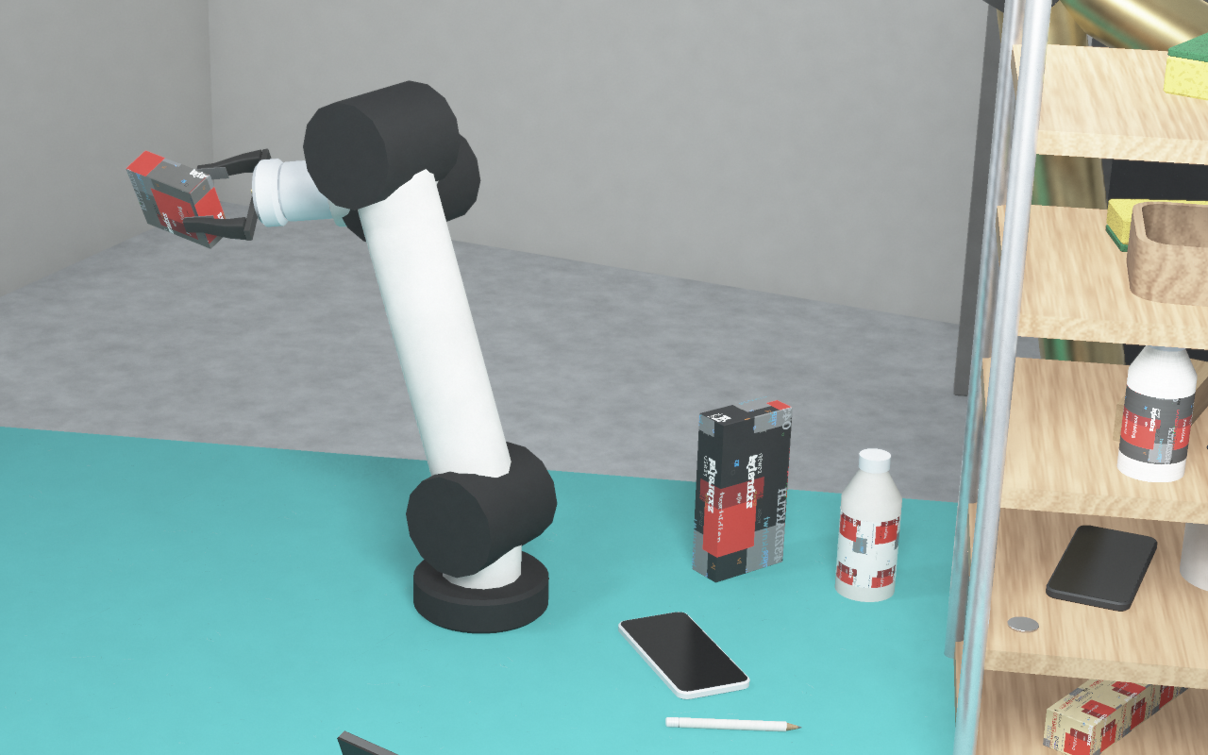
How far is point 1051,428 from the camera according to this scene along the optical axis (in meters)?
1.833

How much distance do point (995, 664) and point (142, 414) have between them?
2.760m

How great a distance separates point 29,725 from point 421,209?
0.566 m

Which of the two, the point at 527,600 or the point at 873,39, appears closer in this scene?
the point at 527,600

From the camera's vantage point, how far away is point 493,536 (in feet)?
6.769

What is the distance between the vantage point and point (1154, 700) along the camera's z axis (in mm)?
1959

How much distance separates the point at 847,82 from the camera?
481.1 cm

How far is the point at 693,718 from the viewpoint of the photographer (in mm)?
1954

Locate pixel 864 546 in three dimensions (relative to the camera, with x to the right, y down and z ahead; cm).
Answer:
(24.9, 16.3, 217.3)

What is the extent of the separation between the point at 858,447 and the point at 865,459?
207.4 cm

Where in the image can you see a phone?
(1102, 568)

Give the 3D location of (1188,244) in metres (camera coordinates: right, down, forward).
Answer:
(0.466, -0.106, 1.804)

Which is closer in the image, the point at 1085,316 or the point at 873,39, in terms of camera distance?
the point at 1085,316

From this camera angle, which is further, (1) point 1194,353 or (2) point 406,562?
(1) point 1194,353

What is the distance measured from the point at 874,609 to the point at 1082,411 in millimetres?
388

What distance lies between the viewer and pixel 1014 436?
1816mm

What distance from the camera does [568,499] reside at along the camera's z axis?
2.398 meters

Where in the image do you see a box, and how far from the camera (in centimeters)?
[741,488], 220.2 centimeters

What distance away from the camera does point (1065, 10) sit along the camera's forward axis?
199.3 centimetres
